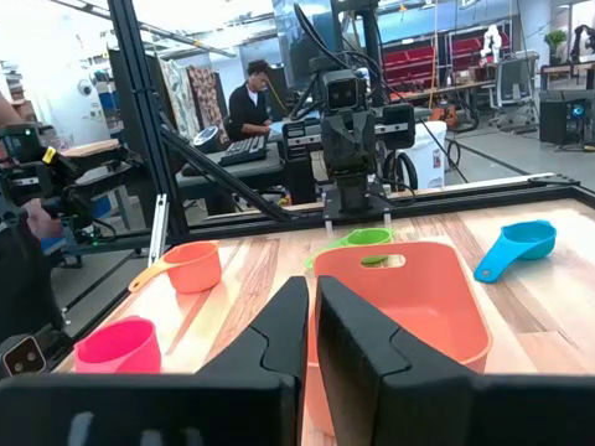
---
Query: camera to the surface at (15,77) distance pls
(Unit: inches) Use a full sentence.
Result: Relative to the camera, the surface at (15,77) sits at a depth of 129.8 inches.
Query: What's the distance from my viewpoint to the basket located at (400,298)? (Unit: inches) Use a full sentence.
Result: The depth at the basket located at (400,298) is 17.4 inches.
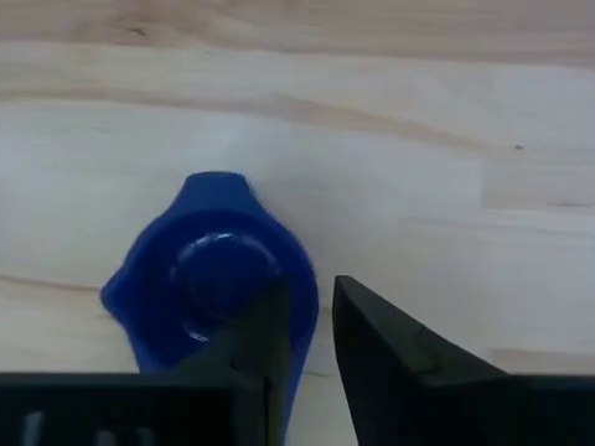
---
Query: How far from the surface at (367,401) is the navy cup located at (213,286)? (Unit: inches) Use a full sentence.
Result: In the real scene, the navy cup located at (213,286) and the surface at (367,401) are separated by 2.2 inches, point to point.
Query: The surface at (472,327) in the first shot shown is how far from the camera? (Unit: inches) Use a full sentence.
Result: The distance between the lens and the surface at (472,327) in the first shot shown is 12.7 inches.
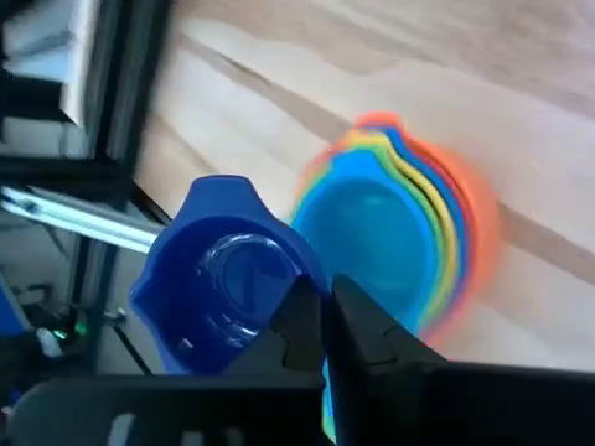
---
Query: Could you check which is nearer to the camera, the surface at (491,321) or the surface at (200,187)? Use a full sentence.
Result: The surface at (491,321) and the surface at (200,187) differ in depth, and the closer of them is the surface at (200,187).
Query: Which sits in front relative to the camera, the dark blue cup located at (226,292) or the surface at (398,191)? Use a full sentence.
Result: Weighing the dark blue cup located at (226,292) against the surface at (398,191) for camera distance, the nearer is the dark blue cup located at (226,292).
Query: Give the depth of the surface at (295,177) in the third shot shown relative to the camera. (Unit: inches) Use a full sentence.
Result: The camera is separated from the surface at (295,177) in the third shot shown by 10.0 inches.
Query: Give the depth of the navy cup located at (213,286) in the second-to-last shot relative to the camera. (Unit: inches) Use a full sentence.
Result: Measured from the camera, the navy cup located at (213,286) in the second-to-last shot is 4.5 inches away.
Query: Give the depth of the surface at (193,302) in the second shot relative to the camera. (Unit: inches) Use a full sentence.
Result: The distance between the lens and the surface at (193,302) in the second shot is 4.5 inches.
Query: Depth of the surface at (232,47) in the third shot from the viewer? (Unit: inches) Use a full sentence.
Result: Seen from the camera, the surface at (232,47) in the third shot lies at a depth of 11.0 inches.
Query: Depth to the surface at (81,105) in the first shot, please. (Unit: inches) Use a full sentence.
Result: The surface at (81,105) in the first shot sits 144.1 inches from the camera.
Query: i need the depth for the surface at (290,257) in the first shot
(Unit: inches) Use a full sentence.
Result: In camera coordinates, the surface at (290,257) in the first shot has a depth of 25.8 inches.
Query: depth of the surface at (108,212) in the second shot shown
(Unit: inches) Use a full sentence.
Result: The range from the camera to the surface at (108,212) in the second shot shown is 5.1 inches.
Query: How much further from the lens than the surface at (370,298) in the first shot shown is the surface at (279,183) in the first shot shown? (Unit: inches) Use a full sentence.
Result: Measured from the camera, the surface at (279,183) in the first shot shown sits behind the surface at (370,298) in the first shot shown by 29.1 inches.
